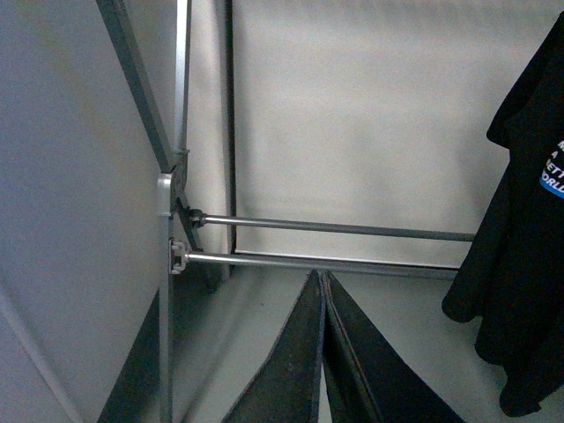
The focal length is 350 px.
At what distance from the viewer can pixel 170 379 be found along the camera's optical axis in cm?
101.9

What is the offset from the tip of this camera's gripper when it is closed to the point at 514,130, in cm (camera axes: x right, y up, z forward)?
(44.0, 18.5, 57.3)

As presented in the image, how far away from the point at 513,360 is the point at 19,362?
970 millimetres

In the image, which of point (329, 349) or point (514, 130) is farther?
point (514, 130)

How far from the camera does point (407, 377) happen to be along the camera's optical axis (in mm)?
64

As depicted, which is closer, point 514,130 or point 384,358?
point 384,358

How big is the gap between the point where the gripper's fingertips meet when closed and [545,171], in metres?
0.693

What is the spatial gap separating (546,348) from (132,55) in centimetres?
88.1

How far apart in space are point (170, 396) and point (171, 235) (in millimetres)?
517

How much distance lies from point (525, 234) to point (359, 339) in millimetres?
754

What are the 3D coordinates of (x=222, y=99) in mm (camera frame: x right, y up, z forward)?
(-186, 370, 1106)

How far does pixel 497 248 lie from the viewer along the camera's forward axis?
747 millimetres

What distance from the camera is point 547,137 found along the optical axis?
0.614 m

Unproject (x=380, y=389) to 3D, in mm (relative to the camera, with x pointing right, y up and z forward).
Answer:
(17, -30, 61)

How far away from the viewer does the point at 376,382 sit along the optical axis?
6.3 cm

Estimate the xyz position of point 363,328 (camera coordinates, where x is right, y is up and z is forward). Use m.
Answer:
(0.018, -0.024, 0.076)

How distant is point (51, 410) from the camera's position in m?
0.751

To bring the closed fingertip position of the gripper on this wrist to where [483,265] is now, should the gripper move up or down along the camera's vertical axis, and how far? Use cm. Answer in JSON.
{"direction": "down", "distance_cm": 9.1}

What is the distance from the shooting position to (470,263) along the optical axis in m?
0.802

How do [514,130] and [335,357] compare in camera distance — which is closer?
[335,357]

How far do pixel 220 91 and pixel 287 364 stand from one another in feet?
3.666

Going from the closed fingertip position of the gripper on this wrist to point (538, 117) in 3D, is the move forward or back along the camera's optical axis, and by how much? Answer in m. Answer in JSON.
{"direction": "forward", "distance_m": 0.528}

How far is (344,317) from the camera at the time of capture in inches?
3.09

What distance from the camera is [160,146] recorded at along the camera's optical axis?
0.736m
